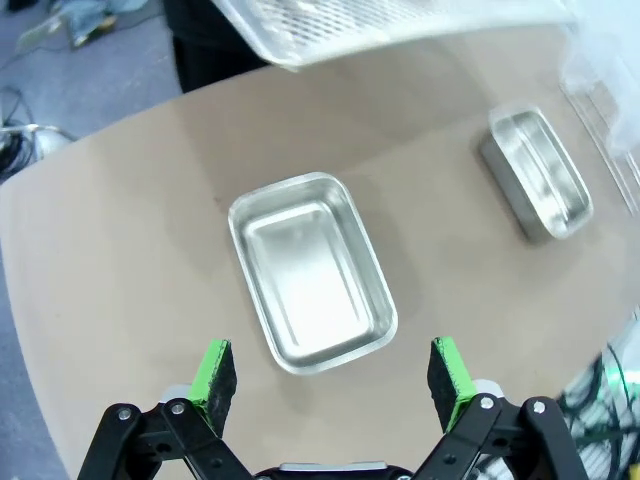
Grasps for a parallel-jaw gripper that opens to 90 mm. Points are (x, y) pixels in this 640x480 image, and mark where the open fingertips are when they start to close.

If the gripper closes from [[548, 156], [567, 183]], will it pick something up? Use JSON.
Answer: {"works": false, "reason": "too_narrow"}

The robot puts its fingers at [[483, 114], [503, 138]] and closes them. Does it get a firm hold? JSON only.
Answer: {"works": true}

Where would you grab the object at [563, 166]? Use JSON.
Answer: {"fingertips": [[564, 211], [577, 238]]}

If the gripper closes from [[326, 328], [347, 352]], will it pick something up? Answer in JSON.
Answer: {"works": false, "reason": "too_narrow"}

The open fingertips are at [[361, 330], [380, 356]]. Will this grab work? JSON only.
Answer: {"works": true}

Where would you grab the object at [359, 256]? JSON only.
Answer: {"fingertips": [[335, 244], [389, 270]]}

